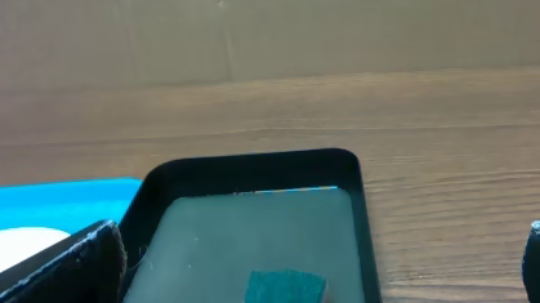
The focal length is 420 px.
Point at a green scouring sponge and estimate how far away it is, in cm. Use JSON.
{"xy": [286, 292], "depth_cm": 26.1}
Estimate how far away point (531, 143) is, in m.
0.435
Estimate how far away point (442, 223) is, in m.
0.345
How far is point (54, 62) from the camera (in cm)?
64.4
